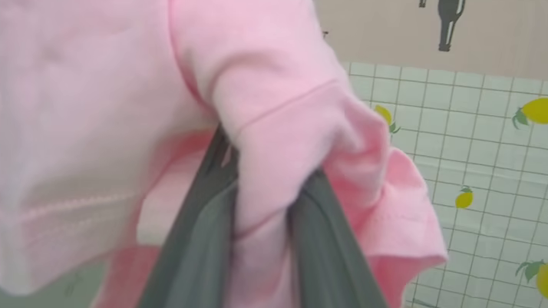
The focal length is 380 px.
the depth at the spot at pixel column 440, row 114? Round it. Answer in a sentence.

From the viewpoint of this photo, the spot at pixel column 440, row 114 is 0.75m away.

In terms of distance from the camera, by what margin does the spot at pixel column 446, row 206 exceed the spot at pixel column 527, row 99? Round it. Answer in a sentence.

The extra depth of the spot at pixel column 446, row 206 over the spot at pixel column 527, row 99 is 0.11m.

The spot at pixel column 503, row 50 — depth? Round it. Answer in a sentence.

From where the picture was taken, the spot at pixel column 503, row 50 is about 0.68m away.

